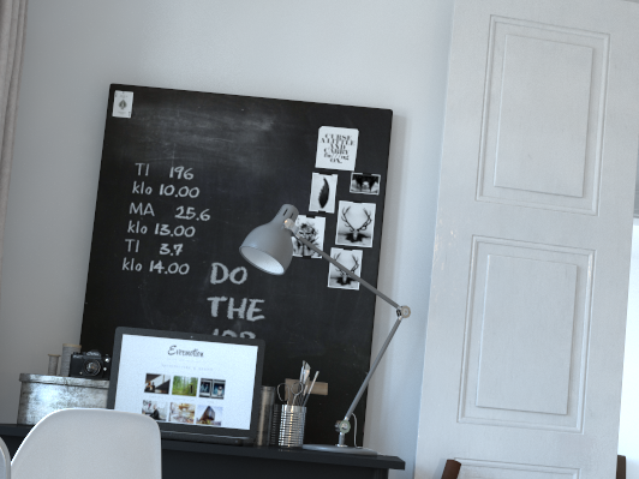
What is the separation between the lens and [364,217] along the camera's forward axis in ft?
11.7

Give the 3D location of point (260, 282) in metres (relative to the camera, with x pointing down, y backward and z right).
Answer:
(0.14, -3.52, -0.19)

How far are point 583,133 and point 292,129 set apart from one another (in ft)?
3.17

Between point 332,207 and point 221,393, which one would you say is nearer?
point 221,393

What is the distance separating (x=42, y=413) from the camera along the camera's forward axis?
10.4 feet

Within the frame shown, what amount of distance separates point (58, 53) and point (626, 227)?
2005mm

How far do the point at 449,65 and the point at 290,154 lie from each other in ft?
1.97

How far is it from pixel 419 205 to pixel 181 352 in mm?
977

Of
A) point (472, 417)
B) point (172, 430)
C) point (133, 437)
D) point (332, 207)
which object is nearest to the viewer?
point (133, 437)

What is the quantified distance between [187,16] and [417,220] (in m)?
1.05

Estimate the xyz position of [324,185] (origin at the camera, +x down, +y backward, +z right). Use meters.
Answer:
(-0.18, -3.58, 0.02)

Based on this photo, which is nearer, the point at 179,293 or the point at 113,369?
the point at 113,369

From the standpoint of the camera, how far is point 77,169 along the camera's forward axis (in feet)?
12.1

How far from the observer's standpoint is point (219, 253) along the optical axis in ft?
11.6

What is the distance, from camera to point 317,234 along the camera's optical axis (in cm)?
354

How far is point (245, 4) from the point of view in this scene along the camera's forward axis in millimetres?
3759

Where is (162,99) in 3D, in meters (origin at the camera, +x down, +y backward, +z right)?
(-0.46, -3.65, -0.52)

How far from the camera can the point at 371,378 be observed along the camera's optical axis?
3.51 meters

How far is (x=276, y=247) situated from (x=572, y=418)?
1134 millimetres

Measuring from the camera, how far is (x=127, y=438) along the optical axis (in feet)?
7.44

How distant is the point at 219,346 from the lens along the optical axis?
10.4ft

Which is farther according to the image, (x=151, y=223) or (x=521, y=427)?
(x=151, y=223)

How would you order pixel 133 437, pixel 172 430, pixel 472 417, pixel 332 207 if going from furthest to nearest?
pixel 332 207, pixel 472 417, pixel 172 430, pixel 133 437
